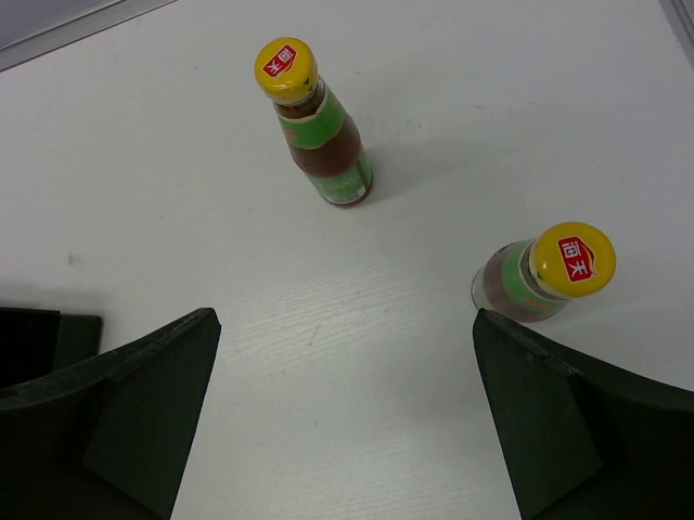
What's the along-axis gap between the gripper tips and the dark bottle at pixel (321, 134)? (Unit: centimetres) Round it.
15 cm
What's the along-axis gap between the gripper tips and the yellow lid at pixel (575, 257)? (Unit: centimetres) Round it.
4 cm
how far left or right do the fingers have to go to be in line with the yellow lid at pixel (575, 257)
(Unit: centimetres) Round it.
right: 10 cm
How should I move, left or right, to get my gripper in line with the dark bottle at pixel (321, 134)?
left
